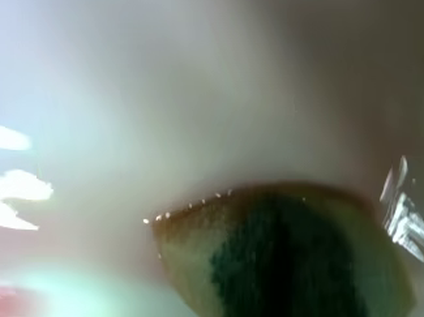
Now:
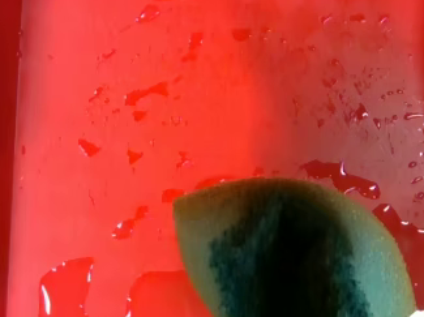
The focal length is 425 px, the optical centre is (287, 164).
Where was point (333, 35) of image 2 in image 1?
out of view
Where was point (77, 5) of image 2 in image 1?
out of view
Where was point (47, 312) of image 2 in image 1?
out of view
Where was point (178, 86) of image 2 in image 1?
out of view
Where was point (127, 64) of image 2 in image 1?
out of view
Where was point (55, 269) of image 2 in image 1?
out of view
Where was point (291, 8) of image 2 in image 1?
out of view
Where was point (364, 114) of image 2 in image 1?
out of view
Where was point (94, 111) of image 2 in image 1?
out of view
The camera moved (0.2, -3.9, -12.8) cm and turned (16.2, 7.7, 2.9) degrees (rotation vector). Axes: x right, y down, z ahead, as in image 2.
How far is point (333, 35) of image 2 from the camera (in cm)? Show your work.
Same point in image 1: out of view, so can't triangulate
Estimated depth: about 18.4 cm
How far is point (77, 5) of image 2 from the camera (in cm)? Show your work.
Same point in image 1: out of view, so can't triangulate
Estimated depth: about 14.6 cm
